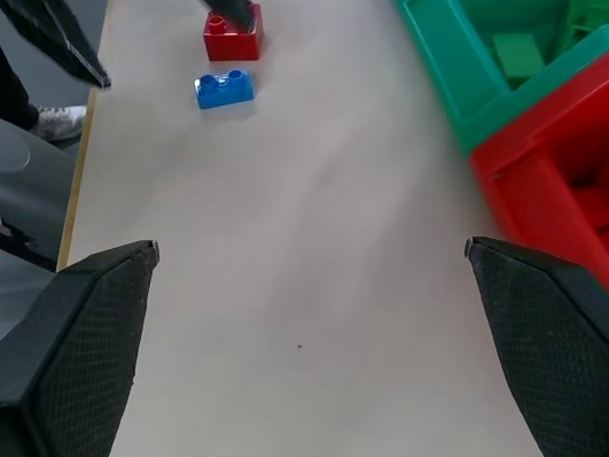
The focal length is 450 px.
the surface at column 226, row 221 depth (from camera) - 22 cm.
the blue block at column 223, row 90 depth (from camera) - 25 cm.
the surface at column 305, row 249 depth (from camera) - 21 cm.
